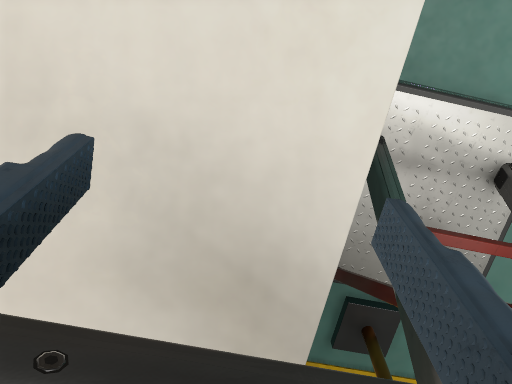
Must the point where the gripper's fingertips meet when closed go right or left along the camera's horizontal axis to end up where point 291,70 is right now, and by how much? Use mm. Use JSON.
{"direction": "right", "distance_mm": 46}

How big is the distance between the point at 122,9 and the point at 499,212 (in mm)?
1186

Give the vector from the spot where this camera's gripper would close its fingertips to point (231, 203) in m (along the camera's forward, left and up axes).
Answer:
(0.361, 0.022, -0.014)

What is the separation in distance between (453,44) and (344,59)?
0.975m

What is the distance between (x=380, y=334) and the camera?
1645 millimetres

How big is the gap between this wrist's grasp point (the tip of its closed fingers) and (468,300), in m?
0.105

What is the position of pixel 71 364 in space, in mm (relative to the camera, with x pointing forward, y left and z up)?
(68, 27, -25)

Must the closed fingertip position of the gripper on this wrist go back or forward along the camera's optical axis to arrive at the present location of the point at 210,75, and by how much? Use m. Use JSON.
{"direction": "forward", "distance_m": 0.304}

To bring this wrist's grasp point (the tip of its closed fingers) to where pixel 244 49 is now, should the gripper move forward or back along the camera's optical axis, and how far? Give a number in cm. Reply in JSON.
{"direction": "forward", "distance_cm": 29.5}

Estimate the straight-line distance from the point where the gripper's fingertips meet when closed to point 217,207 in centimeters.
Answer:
36.6

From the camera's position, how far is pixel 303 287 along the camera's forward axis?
2.020 ft

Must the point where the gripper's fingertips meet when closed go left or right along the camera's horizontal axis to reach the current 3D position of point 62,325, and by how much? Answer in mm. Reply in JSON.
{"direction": "left", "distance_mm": 24}

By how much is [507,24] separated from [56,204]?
1.453 m

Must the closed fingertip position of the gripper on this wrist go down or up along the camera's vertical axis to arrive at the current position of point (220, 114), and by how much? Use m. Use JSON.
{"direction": "up", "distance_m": 0.088}

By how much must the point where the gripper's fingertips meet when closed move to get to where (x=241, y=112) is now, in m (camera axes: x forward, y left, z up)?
(0.320, 0.009, 0.090)

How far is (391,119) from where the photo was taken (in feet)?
3.956

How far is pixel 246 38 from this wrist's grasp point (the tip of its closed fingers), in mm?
333

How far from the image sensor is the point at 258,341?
25.49 inches

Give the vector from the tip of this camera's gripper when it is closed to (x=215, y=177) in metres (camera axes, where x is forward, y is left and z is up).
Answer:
(0.349, 0.041, 0.017)

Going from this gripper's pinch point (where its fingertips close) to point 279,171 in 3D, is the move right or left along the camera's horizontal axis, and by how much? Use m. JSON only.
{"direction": "right", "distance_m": 0.035}
